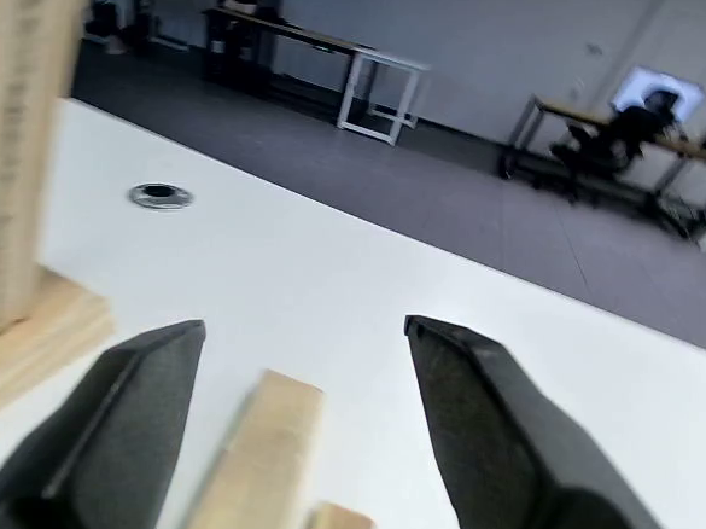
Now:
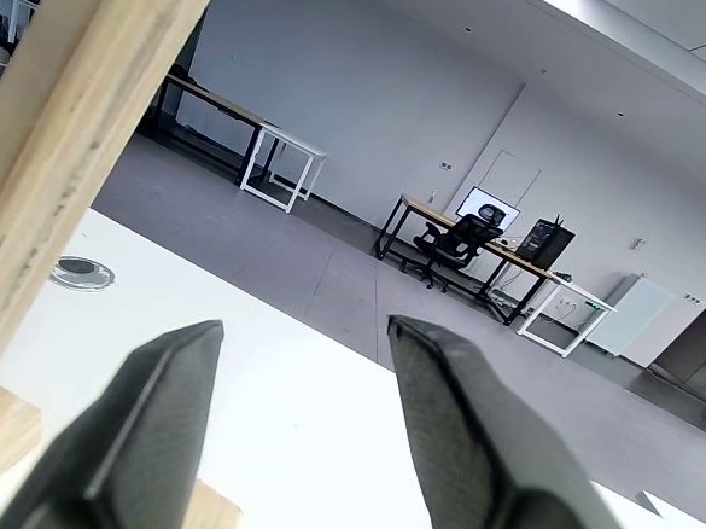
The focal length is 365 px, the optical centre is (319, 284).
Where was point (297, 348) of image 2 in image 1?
[378, 253]
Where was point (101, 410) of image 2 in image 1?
on the gripper
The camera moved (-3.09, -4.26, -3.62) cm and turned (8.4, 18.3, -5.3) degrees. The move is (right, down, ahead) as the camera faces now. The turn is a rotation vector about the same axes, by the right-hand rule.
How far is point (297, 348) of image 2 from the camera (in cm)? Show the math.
Same point in image 1: (378, 253)
Lens distortion: small
Corrected for the turn = (378, 253) rotated by (-8.4, -18.3, 5.3) degrees = (260, 307)
Shift in y = 307 - 348 = -41 px
Pixels from centre = 307 - 284 = 23 px
Depth = (focal length * move down - pixels from centre * move ahead) / shift = (365 * (-4.26) - 23 * (-3.62)) / (-41) = (-1554.9 - (-83.26)) / (-41) = -1471.64 / (-41) = 35.9 cm
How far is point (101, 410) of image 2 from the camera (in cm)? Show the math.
Same point in image 1: it moves with the camera, so can't triangulate
Depth by eye ~ 6.0 cm
